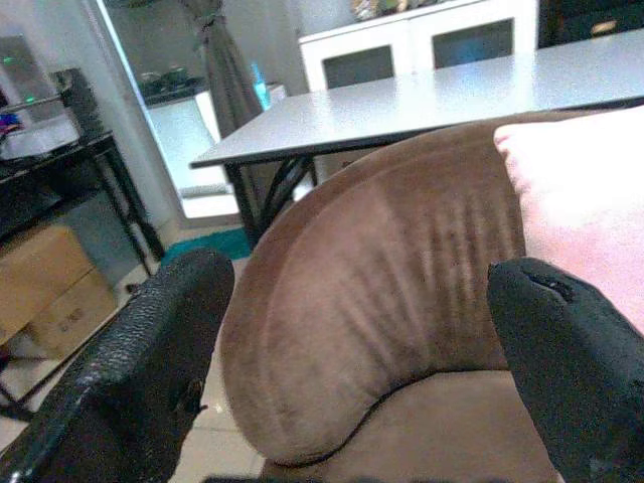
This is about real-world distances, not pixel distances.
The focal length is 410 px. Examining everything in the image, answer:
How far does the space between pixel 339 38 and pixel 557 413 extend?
4.635 ft

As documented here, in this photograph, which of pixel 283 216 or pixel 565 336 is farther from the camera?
pixel 283 216

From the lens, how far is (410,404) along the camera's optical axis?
2.129 ft

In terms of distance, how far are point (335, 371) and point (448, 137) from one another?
1.339ft

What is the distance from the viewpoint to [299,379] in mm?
548

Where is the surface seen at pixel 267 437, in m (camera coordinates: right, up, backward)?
(-0.084, -0.264, -0.550)

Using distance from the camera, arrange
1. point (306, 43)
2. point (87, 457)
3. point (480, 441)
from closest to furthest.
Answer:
point (87, 457) → point (480, 441) → point (306, 43)

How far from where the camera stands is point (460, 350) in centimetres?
66.7

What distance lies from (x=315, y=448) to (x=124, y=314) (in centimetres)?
57.9

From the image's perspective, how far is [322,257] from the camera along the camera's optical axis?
0.598 meters

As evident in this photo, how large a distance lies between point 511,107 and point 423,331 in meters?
0.440

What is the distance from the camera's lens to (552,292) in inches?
3.10

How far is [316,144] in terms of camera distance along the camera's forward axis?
81.3 centimetres

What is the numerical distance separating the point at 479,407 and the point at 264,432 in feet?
1.044

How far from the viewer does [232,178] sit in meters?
0.951

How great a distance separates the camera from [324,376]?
57.1 centimetres

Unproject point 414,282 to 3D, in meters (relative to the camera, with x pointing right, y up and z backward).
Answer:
(0.131, -0.065, -0.639)

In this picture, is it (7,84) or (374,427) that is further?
(7,84)

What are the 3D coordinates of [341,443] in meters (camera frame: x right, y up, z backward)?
(0.017, -0.297, -0.601)

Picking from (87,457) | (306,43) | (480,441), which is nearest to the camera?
(87,457)

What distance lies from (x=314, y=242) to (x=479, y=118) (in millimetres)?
380

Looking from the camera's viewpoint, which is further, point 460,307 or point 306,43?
point 306,43

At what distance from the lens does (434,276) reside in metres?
0.637
